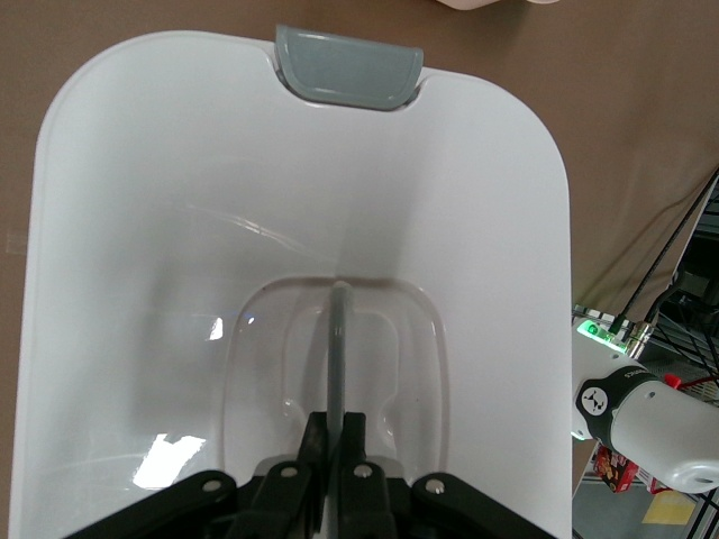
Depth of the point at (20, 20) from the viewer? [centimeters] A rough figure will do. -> 35 cm.
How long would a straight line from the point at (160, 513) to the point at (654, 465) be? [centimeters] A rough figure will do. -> 59 cm.
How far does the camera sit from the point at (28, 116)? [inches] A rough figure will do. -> 15 in.
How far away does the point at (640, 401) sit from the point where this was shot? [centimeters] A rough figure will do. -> 54 cm.
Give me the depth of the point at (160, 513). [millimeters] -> 97 mm.
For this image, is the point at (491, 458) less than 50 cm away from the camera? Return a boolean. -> True
